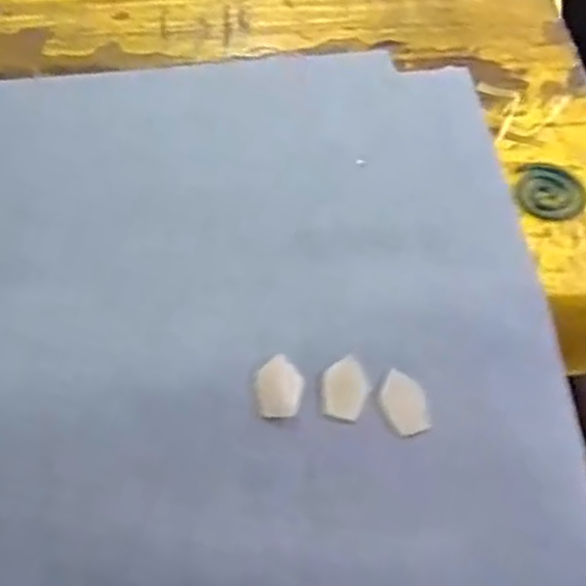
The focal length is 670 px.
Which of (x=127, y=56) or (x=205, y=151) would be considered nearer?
(x=205, y=151)

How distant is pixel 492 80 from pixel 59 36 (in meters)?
0.551

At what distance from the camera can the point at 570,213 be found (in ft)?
2.320

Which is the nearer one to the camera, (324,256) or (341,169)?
(324,256)

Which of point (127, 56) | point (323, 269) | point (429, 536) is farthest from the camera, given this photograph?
point (127, 56)

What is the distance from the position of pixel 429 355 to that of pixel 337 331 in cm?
8.4

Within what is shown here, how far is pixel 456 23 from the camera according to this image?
34.92 inches

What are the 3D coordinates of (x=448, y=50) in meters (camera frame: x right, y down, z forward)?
(0.186, -0.294, 0.851)

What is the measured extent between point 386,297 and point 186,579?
1.021 feet

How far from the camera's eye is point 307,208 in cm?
70.2

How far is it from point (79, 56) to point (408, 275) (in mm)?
522

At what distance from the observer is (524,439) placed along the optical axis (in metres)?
0.563

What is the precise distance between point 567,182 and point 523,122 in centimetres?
9.4

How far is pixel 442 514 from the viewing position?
1.747ft

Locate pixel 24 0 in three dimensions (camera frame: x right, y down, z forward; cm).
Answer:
(-38.5, -41.8, 94.2)

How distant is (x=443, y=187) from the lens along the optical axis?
0.729 metres

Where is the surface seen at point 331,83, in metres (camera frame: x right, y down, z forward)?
(0.042, -0.240, 0.790)

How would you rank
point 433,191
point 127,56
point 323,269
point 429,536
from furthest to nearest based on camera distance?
point 127,56 → point 433,191 → point 323,269 → point 429,536

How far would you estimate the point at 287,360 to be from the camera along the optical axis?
58.7 cm

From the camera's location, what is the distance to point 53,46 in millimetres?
862

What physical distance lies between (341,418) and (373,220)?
0.757 ft

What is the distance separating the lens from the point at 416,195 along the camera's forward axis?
723 mm

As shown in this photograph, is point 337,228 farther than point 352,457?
Yes
